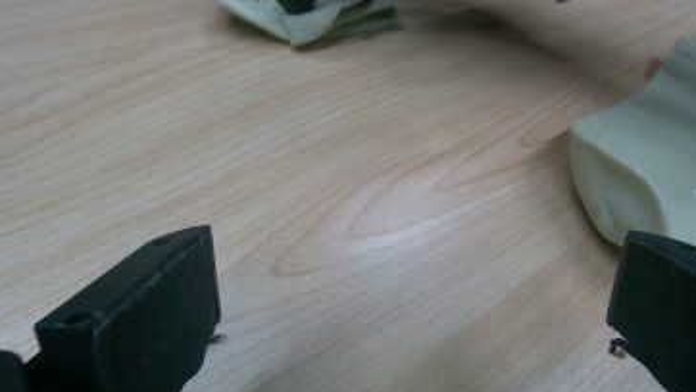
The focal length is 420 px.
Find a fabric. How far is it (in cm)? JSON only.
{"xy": [316, 24], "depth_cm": 19.9}
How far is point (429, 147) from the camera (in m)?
0.172
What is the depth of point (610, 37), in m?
0.244
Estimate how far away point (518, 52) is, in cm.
22.3
